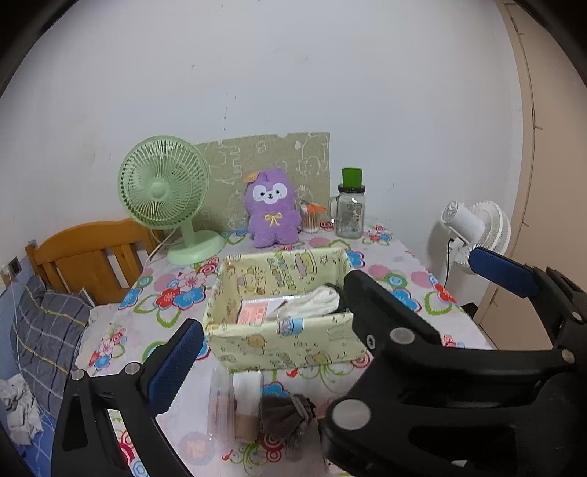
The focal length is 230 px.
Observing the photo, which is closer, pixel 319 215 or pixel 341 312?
pixel 341 312

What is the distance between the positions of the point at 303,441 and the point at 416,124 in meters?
0.866

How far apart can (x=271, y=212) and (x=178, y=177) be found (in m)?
0.247

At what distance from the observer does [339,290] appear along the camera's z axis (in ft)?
1.077

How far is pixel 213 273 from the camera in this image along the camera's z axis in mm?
497

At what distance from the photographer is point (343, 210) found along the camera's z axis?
576mm

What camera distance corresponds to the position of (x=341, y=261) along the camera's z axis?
0.355m

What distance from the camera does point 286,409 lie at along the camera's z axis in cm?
19.9

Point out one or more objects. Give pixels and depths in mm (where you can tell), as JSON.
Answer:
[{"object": "crumpled brown-grey cloth", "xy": [288, 420], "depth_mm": 189}, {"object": "pink flat packet", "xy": [253, 314], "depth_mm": 357}, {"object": "clear plastic sleeve", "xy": [220, 407]}, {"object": "bench", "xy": [415, 268], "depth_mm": 466}, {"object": "folded white cloth", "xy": [312, 303], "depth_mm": 246}]

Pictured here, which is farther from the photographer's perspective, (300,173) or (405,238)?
(405,238)

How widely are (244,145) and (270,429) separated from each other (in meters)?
0.649

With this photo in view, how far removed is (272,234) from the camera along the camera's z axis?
0.569 m

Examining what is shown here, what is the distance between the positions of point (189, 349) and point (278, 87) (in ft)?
2.182

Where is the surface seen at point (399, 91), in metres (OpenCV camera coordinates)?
(0.337, -0.537, 0.529)

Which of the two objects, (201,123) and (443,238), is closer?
(201,123)

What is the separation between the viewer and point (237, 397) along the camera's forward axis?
23.0 cm

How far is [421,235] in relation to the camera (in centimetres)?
80.7

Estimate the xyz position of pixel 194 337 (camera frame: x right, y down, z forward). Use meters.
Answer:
(-0.049, 0.039, 0.097)
